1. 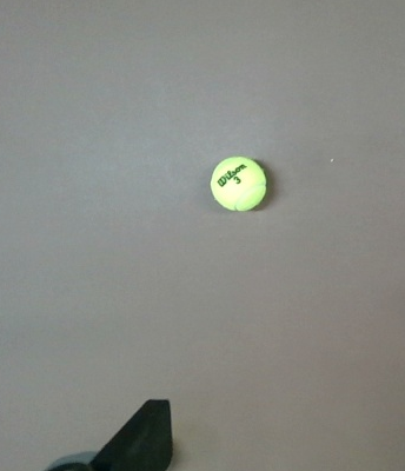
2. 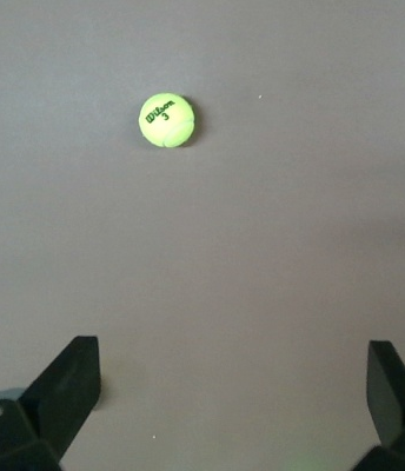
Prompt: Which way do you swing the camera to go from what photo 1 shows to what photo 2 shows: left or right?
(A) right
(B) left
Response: A

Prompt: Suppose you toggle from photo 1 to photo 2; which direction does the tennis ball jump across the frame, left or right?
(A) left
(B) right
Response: A

